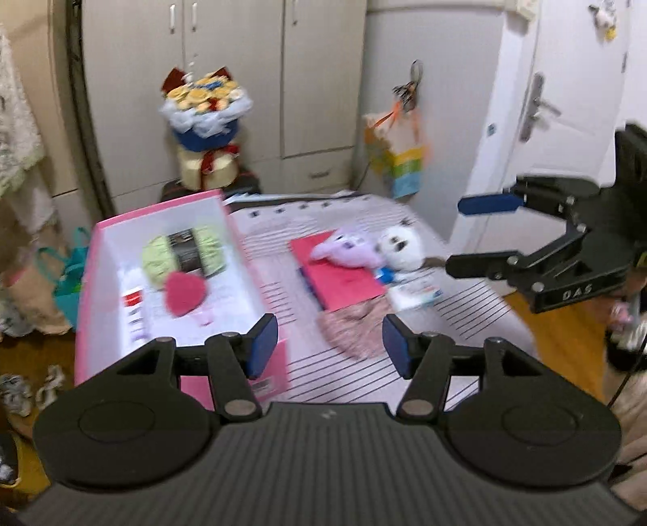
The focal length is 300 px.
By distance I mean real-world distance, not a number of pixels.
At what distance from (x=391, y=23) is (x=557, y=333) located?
164.9cm

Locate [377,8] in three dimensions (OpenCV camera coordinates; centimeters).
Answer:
(20.4, -97.2, 91.9)

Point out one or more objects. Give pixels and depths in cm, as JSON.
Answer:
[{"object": "flat pink-red card", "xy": [339, 279], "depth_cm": 43.5}, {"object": "open pink cardboard box", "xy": [87, 283], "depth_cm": 27.3}, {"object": "striped counter", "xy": [465, 319], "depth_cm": 42.2}]

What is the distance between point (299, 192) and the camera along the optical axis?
1.34m

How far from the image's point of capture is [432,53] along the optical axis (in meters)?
0.76

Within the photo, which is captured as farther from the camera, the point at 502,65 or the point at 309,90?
the point at 309,90

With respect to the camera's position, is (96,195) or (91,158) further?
(91,158)

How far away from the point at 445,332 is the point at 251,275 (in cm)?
28.3

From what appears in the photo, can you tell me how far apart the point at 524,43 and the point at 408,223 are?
2.016 feet

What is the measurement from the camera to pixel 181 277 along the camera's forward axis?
14.65 inches

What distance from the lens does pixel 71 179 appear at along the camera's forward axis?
85.7cm

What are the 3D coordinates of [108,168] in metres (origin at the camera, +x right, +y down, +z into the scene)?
(-0.779, -0.287, 0.844)

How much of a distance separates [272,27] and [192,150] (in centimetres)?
53.3

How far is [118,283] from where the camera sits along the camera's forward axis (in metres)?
0.39

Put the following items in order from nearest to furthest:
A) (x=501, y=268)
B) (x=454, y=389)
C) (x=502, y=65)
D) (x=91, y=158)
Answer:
(x=501, y=268) < (x=454, y=389) < (x=502, y=65) < (x=91, y=158)

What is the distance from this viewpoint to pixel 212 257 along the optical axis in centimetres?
41.3

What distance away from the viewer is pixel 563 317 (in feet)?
4.22

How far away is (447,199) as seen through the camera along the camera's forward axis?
883mm
